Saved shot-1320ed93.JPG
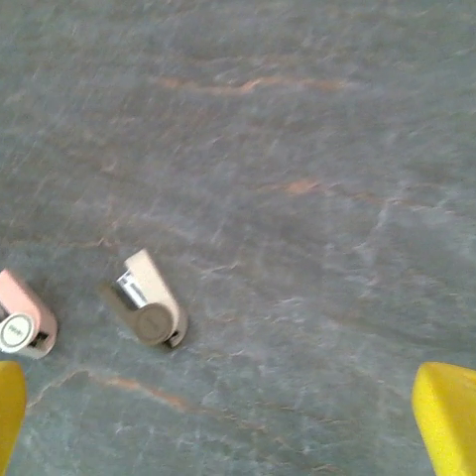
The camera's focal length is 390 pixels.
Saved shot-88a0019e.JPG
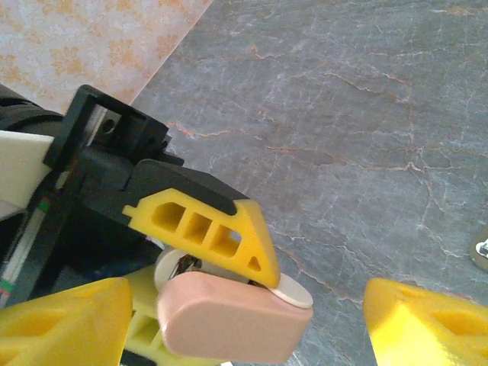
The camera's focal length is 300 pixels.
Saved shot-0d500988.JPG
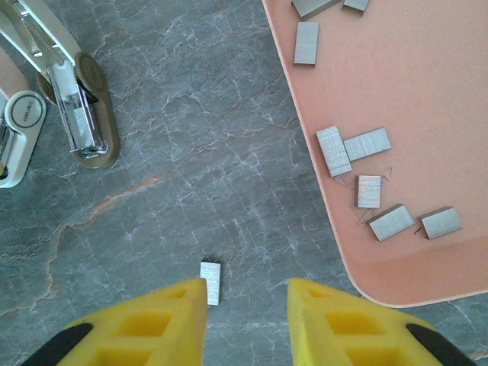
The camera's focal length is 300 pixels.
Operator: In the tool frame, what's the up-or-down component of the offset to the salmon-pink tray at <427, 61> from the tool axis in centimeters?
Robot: About 6.0 centimeters up.
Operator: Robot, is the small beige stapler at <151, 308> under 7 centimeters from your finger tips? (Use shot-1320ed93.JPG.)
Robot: no
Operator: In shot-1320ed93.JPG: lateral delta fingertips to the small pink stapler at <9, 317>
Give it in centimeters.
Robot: Roughly 13.9 centimeters left.
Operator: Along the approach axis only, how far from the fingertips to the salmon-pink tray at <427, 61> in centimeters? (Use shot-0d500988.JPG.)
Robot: Around 10.8 centimeters forward.
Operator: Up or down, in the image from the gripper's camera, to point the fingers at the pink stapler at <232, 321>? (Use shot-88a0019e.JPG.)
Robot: Down, toward the pink stapler at <232, 321>.
